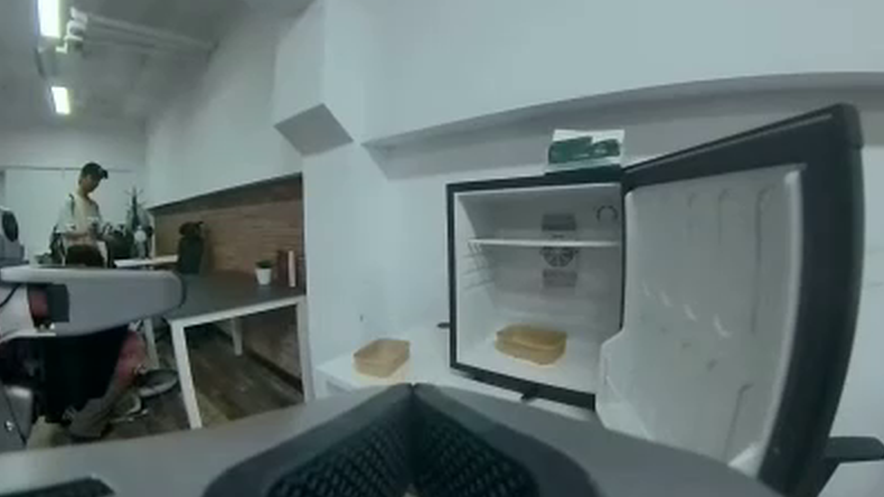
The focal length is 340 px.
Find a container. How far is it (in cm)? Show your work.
Location: (531, 343)
Edge pixels: (498, 337), (564, 350)
Apparent size = √((564 − 498)² + (350 − 337)²) = 67 px
Actual size ≈ 16.6 cm
Distance from the camera = focal length × actual size / apparent size = 340 × 16.6 / 67 = 84.2 cm
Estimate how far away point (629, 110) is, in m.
0.889
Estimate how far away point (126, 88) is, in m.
3.706
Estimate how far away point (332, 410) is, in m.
0.089
